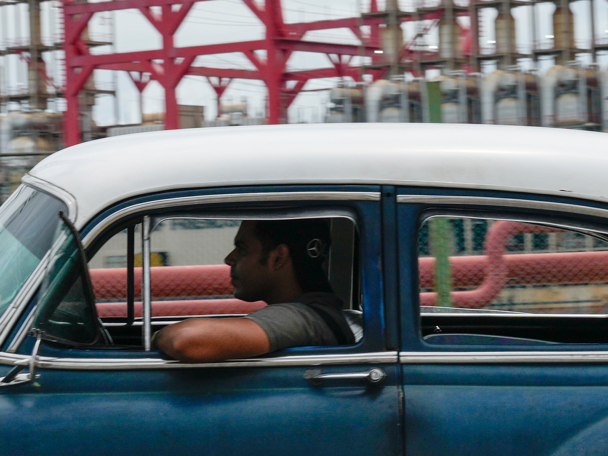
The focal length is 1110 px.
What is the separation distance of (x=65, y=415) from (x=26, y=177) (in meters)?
0.83

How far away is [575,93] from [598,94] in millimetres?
880

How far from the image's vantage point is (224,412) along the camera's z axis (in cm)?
248

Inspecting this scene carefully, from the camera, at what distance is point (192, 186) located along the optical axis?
261cm

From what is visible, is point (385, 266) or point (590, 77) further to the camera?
point (590, 77)

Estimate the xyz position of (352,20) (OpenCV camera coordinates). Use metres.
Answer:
(2.01, -8.68, 46.35)

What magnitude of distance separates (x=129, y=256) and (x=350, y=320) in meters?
0.76

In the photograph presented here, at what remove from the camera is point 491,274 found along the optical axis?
183 inches

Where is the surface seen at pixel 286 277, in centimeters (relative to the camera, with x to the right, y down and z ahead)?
(-4, 13, 291)

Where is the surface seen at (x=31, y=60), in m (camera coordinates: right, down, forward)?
(-13.92, -8.55, 56.41)

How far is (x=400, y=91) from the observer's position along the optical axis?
42.7m

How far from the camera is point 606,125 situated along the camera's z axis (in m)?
33.7

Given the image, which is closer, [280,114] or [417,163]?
[417,163]

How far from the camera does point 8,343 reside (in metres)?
2.57

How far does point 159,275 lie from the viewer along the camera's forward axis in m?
4.45

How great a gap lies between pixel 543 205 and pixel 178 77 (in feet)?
121

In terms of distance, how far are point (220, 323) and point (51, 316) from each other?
1.32 ft

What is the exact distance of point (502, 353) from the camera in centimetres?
257

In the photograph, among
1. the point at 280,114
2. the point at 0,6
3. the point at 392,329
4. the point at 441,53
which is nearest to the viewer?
the point at 392,329

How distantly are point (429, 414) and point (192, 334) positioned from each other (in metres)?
0.56

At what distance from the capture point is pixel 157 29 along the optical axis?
39.0 metres

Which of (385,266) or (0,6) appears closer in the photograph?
(385,266)

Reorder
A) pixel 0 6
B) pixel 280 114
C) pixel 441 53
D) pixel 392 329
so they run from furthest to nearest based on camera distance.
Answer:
pixel 0 6, pixel 441 53, pixel 280 114, pixel 392 329
